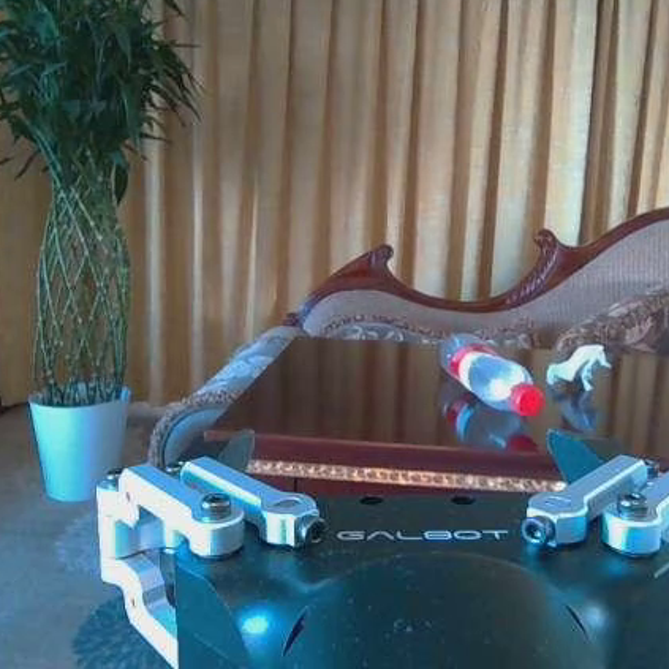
Need the farther of the bottle at (503, 385) and the white pot at (78, 438) from the camera.
[A] the bottle
[B] the white pot
[B] the white pot
Width of the bottle at (503, 385) greater than 0.07 m?
[A] Yes
[B] No
[B] No
Say how far the white pot at (78, 438) is from the potted plant at (75, 60).
[A] 1.22 m
[B] 0.77 m
[A] 1.22 m
